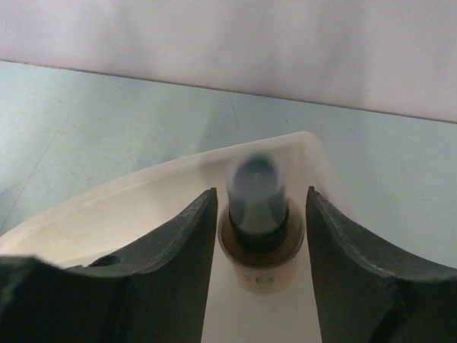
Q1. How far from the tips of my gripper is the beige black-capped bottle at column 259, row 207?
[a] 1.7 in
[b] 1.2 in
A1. a

